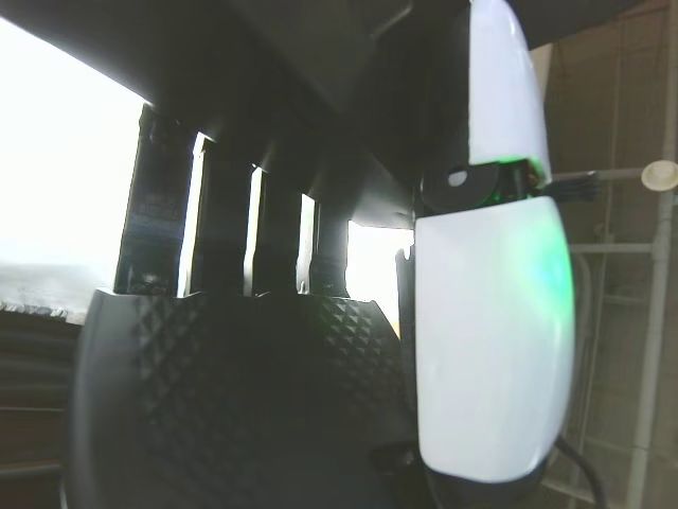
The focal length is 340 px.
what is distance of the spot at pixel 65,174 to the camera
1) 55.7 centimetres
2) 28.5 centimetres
2)
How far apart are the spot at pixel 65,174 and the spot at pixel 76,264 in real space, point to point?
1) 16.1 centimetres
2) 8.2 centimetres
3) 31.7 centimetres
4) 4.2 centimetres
2)
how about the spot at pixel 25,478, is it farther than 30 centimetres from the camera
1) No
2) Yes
2)
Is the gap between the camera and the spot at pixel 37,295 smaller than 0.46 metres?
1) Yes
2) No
1)
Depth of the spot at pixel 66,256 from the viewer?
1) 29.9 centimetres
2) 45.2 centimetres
1)
